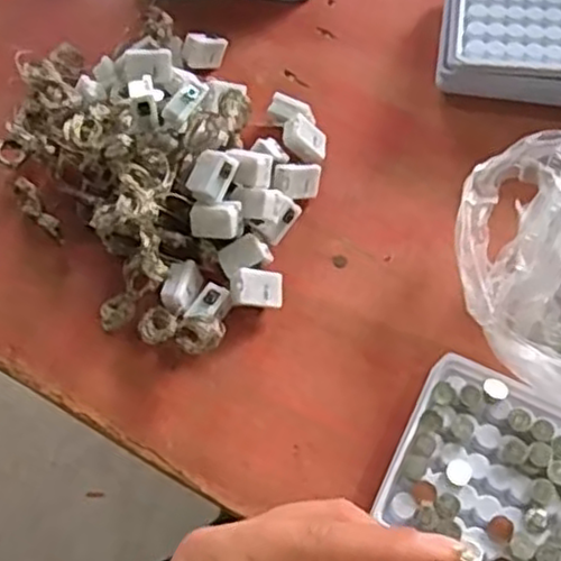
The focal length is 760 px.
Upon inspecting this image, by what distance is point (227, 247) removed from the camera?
1.378 ft

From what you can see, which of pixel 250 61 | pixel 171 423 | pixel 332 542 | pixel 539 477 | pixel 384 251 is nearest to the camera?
pixel 332 542

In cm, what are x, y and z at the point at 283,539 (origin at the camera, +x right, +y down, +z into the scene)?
(0.1, 8.3, 24.7)

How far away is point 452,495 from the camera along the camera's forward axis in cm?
34.8

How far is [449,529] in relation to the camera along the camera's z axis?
34.0 centimetres

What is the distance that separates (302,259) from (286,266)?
10 mm

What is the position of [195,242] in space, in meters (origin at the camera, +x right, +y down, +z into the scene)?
(-0.046, -0.021, 0.418)

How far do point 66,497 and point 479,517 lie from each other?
2.216 feet

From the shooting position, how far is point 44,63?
0.488 meters

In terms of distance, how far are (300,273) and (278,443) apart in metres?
0.098

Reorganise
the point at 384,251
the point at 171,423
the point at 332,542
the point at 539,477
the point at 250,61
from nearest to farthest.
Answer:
1. the point at 332,542
2. the point at 539,477
3. the point at 171,423
4. the point at 384,251
5. the point at 250,61

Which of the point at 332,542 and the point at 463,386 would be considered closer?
the point at 332,542

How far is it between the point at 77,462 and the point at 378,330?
62.1 cm

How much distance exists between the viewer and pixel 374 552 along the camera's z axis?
239 millimetres

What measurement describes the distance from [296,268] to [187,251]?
6.2 centimetres

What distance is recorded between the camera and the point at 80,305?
0.428 m

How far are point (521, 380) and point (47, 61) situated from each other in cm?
35.1

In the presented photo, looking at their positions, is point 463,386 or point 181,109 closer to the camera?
point 463,386

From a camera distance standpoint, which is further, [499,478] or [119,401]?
[119,401]

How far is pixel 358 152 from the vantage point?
0.468 metres

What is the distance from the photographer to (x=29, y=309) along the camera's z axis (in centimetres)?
42.8

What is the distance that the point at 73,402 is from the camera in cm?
40.2

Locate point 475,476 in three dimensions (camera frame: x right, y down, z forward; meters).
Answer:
(0.092, 0.092, 0.355)
